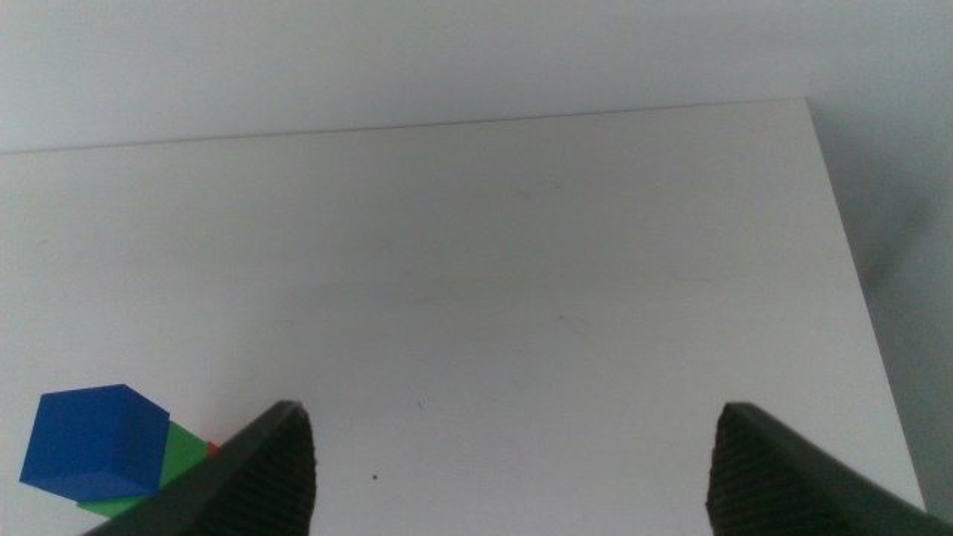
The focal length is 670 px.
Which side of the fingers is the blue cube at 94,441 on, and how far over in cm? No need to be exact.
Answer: left by 21 cm
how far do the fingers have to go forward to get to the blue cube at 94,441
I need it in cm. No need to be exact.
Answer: ~21 cm
